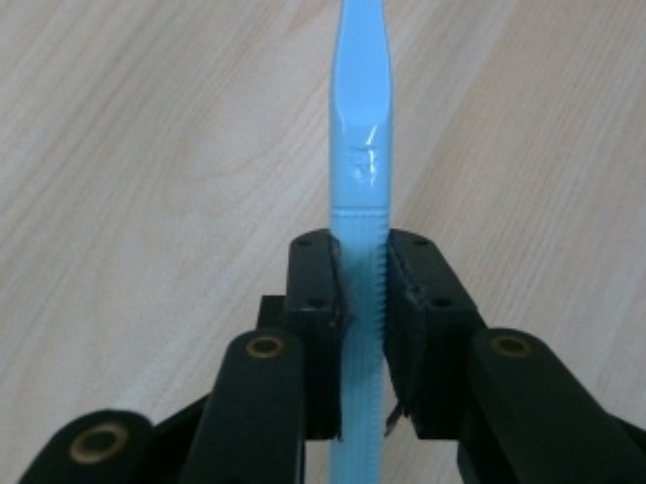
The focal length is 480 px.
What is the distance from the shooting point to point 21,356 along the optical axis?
15.5 centimetres

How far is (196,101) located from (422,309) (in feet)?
0.43

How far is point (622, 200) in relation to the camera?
0.553 ft

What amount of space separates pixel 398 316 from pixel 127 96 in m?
0.14

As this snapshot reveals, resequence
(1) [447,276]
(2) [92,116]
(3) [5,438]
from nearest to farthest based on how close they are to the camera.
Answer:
(1) [447,276], (3) [5,438], (2) [92,116]

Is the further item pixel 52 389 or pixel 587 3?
pixel 587 3

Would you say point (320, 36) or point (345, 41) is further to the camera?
point (320, 36)

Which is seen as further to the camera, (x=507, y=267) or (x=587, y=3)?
(x=587, y=3)

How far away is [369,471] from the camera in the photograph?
0.359 ft

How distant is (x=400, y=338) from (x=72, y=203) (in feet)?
0.43

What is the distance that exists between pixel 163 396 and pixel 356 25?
0.404ft

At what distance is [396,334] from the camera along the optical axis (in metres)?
0.09

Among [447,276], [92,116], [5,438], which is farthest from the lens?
[92,116]

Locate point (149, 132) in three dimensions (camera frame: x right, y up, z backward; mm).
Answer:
(-62, 40, -173)

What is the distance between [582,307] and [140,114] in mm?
168

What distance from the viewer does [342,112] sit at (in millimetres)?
91

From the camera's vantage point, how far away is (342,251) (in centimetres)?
9.8

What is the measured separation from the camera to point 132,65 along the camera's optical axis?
7.01 inches

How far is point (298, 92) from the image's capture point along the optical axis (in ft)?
0.58

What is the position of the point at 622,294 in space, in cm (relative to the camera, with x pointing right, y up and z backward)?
(10.0, -1.7, -16.1)

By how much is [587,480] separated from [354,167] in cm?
6.3

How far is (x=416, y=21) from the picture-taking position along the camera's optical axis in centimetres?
18.3

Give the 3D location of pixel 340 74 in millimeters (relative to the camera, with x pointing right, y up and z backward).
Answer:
(3, 32, -91)
